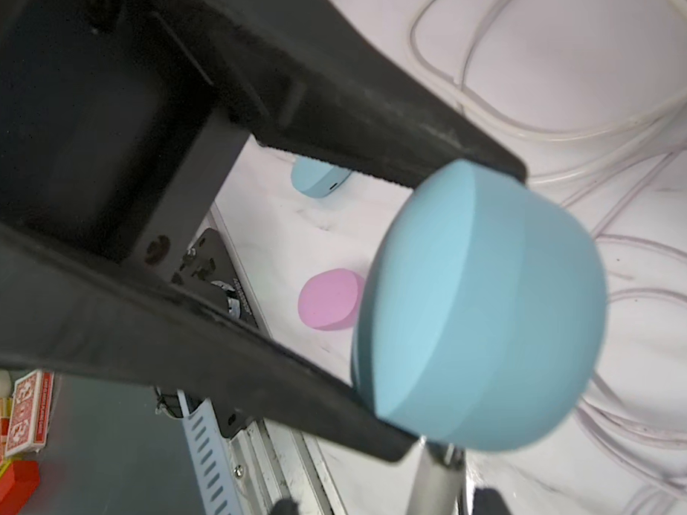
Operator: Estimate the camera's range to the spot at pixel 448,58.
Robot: 403 mm
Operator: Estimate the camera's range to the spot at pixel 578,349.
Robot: 66 mm
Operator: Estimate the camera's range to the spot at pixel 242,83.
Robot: 107 mm
